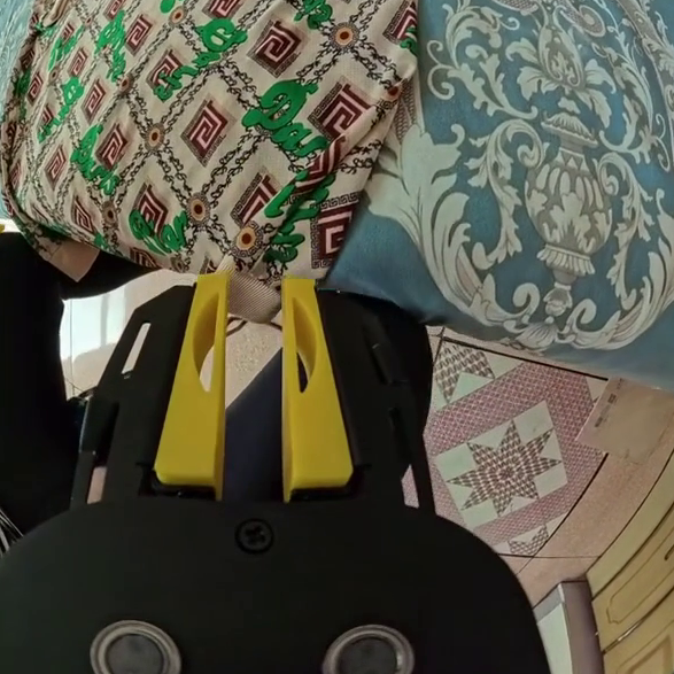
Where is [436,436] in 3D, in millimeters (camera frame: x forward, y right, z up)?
(988, 319, -312)

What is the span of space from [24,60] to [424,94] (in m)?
0.687

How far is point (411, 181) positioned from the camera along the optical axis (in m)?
0.223

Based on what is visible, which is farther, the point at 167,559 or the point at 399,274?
the point at 399,274

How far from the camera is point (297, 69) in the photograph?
21.6cm

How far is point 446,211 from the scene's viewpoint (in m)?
0.223

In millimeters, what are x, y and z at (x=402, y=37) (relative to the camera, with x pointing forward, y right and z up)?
(193, 72, 239)

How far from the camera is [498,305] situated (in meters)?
0.244

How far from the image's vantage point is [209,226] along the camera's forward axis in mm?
258

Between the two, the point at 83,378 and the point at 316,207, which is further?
the point at 83,378

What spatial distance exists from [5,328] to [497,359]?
1107mm

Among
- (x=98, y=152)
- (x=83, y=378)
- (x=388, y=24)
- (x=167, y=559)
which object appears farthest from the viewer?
(x=83, y=378)

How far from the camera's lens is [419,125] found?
0.700 feet

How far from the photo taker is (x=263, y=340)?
0.957 metres

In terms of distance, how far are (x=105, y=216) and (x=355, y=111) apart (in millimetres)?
291

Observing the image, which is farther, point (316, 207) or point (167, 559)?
point (316, 207)

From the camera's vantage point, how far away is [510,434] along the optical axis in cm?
92.6

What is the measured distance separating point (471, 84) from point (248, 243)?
0.228m

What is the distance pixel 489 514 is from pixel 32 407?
1.291 metres

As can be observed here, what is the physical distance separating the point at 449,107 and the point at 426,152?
4.5 cm

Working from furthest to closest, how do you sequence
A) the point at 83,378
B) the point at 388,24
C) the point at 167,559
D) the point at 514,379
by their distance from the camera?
1. the point at 83,378
2. the point at 514,379
3. the point at 388,24
4. the point at 167,559

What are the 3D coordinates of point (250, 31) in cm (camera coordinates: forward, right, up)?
(20.7, -6.4, 28.7)

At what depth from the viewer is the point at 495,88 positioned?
0.649 ft
